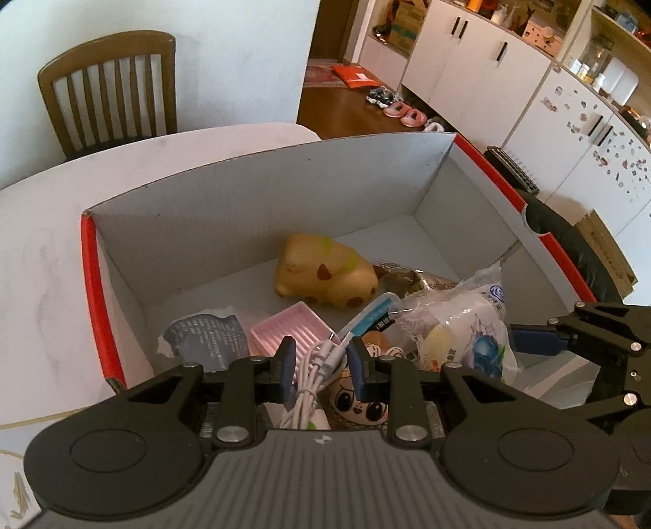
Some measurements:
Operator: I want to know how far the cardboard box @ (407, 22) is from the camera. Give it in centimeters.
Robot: It's 167.5 centimeters away.
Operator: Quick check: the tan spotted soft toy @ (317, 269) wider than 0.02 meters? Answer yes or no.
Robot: yes
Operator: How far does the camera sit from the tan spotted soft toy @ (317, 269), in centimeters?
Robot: The depth is 20.1 centimeters.
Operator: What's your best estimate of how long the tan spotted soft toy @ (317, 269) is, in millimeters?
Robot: About 71 millimeters, I think.
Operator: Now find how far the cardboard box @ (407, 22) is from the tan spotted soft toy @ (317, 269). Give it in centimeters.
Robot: I get 249.0 centimeters.
